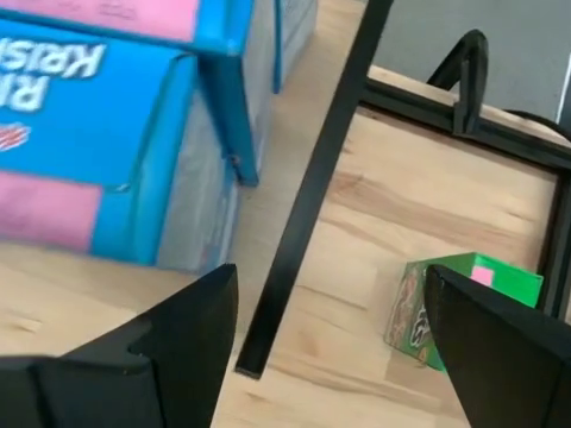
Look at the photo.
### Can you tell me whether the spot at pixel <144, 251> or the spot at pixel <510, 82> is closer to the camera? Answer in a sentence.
When the spot at pixel <144, 251> and the spot at pixel <510, 82> are compared by distance to the camera, the closer is the spot at pixel <144, 251>.

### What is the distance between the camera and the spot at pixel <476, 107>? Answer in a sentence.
The spot at pixel <476, 107> is at a depth of 32.6 centimetres.

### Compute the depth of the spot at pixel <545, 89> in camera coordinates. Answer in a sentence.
Seen from the camera, the spot at pixel <545, 89> lies at a depth of 118.0 centimetres.

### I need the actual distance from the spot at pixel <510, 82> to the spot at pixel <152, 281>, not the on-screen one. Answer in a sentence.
Going straight from the spot at pixel <510, 82> to the spot at pixel <152, 281> covers 127.6 centimetres.

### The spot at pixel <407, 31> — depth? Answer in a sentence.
The spot at pixel <407, 31> lies at roughly 120.5 centimetres from the camera.

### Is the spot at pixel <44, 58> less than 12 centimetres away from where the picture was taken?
yep

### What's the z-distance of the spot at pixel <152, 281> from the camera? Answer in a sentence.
Seen from the camera, the spot at pixel <152, 281> lies at a depth of 32.9 centimetres.

